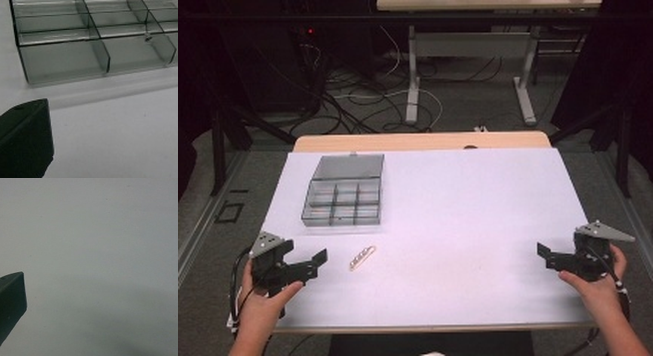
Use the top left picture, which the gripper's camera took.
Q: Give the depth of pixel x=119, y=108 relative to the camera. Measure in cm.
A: 19.6cm
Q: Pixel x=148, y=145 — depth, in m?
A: 0.173m
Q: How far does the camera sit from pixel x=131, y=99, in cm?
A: 20.2cm
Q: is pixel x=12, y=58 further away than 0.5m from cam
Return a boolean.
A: false
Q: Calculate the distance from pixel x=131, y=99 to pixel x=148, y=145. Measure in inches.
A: 1.7in
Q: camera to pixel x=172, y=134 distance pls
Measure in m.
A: 0.179m
